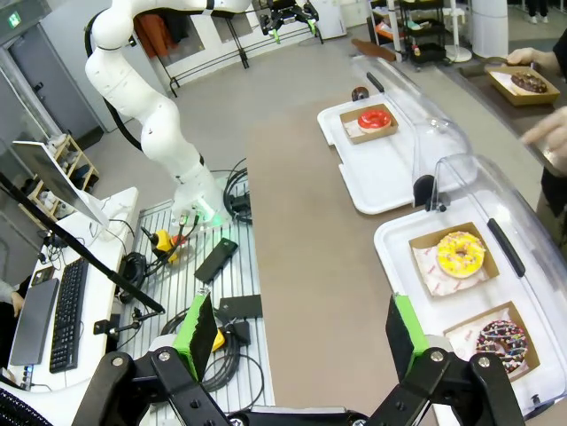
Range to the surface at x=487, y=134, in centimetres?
189.4 cm.
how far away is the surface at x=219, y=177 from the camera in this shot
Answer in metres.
1.184 m.
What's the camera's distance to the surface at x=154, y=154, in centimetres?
82.5 cm.
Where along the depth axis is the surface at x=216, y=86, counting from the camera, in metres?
3.627 m.
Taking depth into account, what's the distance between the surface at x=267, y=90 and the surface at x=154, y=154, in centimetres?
255.4 cm.
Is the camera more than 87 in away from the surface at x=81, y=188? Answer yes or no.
Yes.
